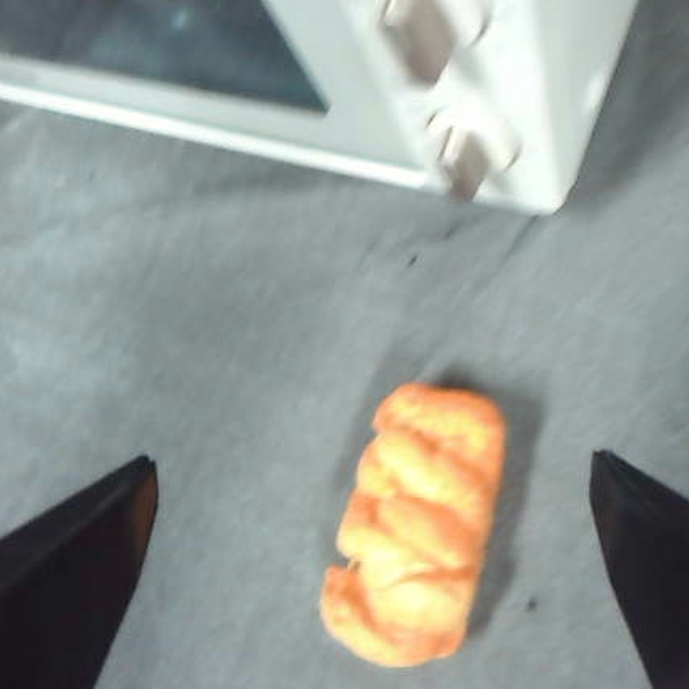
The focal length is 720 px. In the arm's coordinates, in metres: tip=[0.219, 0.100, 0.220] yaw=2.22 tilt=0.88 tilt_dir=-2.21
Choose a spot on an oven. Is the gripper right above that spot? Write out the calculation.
Oven: pixel (436, 58)
Going straight down, the gripper lands at: (531, 587)
Error right in the image: about 0.004 m
Error up in the image: about 0.135 m
Image right, in the arm's axes = (cos(yaw), sin(yaw)) = (cos(2.22), sin(2.22)) = (-0.605, 0.797)
Image up, in the arm's axes = (-sin(yaw), cos(yaw)) = (-0.797, -0.605)
Move = error right * image right + error up * image up = 0.004 * (-0.605, 0.797) + 0.135 * (-0.797, -0.605) = (-0.110, -0.078) m
New position = tip + move = (0.219, 0.100) + (-0.110, -0.078) = (0.109, 0.022) m
Distance to move = sqrt((-0.110)^2 + (-0.078)^2) = 0.135 m
Lined up (within 0.02 m)? 0.135 >= 0.02, so no
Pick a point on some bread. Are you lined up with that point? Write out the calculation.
Bread: pixel (415, 528)
Going straight down, the gripper lands at: (531, 587)
Error right in the image: about -0.036 m
Error up in the image: about 0.017 m
Image right, in the arm's axes = (cos(yaw), sin(yaw)) = (cos(2.22), sin(2.22)) = (-0.605, 0.797)
Image up, in the arm's axes = (-sin(yaw), cos(yaw)) = (-0.797, -0.605)
Move = error right * image right + error up * image up = -0.036 * (-0.605, 0.797) + 0.017 * (-0.797, -0.605) = (0.008, -0.039) m
New position = tip + move = (0.219, 0.100) + (0.008, -0.039) = (0.227, 0.061) m
Distance to move = sqrt(0.008^2 + (-0.039)^2) = 0.040 m
Lined up (within 0.02 m)? 0.040 >= 0.02, so no
